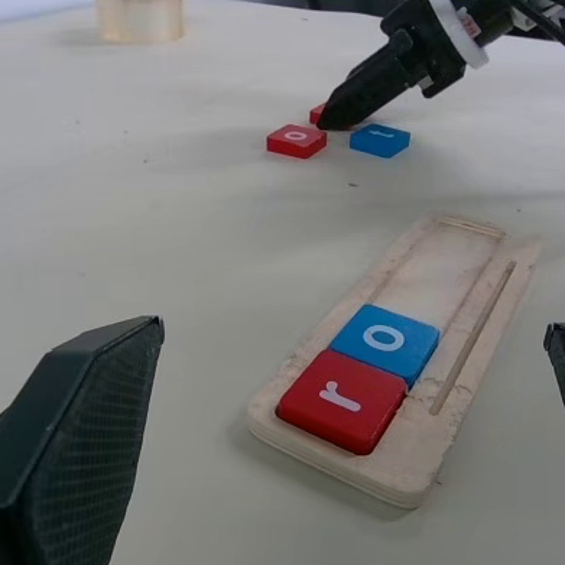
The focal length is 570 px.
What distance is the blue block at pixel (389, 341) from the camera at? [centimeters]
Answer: Close to 18.8 centimeters.
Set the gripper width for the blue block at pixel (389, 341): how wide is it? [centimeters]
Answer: 3.0 centimeters or so.
